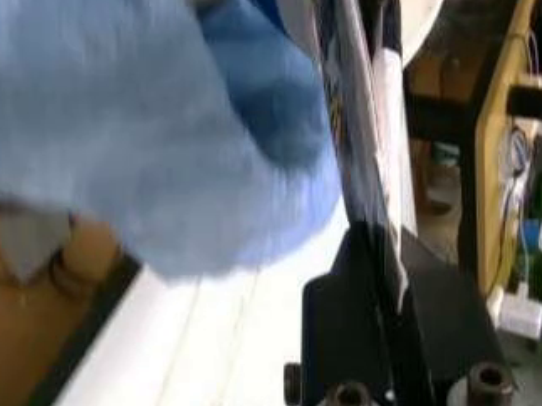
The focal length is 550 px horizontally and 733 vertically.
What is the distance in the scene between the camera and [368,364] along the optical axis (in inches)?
3.84

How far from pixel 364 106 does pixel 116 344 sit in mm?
315

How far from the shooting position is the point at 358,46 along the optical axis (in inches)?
4.98

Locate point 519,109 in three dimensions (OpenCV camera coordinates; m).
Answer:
(0.683, -0.192, 1.449)

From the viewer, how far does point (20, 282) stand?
112.4 cm

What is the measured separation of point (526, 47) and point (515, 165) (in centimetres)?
27.2

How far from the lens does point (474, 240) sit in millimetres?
1542

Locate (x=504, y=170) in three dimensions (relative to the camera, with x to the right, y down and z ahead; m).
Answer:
(0.656, -0.070, 1.477)

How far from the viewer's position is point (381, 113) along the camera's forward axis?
12.5 cm

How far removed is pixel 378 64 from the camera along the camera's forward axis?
12.7cm

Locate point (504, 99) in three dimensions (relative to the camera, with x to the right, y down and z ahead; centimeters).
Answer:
(63.9, -21.2, 144.7)

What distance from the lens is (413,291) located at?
11.1 centimetres

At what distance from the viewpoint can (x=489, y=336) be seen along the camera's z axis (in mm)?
100

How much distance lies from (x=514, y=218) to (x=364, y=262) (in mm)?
1875

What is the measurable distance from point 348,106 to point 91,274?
4.119 feet

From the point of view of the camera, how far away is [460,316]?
106 millimetres
